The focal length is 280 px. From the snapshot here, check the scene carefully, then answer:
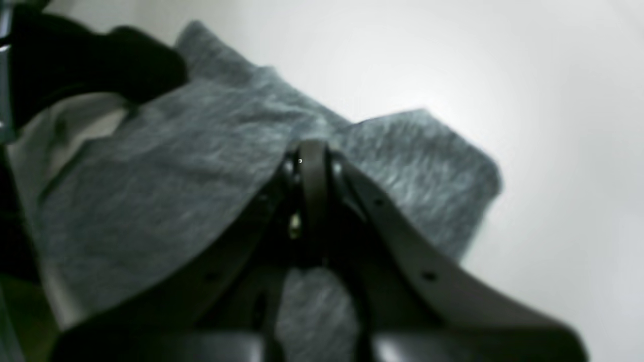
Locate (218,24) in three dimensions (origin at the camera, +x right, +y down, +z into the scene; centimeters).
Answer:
(-8.0, -12.1, 21.3)

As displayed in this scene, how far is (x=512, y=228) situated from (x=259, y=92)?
17.1cm

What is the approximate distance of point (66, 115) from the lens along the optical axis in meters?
0.213

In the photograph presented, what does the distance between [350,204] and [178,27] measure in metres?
0.221

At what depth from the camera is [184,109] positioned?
0.642ft

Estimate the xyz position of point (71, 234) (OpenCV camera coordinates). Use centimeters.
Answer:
(-16.4, 3.5, 17.8)

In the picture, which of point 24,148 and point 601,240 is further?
point 24,148

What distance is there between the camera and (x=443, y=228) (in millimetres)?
144

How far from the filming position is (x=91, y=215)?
17.8 cm

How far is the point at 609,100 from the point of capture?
0.498 ft

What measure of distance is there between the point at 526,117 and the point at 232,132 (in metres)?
0.178

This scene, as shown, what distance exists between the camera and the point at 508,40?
0.563ft

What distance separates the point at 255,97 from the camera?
7.43 inches

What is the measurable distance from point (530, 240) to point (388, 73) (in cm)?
12.4

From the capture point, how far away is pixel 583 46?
6.42 inches

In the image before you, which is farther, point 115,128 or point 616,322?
point 115,128

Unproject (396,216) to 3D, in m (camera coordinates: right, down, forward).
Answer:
(0.021, 0.010, 0.078)

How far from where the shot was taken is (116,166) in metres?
0.185

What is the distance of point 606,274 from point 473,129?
9.3 cm

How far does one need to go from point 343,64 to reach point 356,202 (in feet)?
0.425
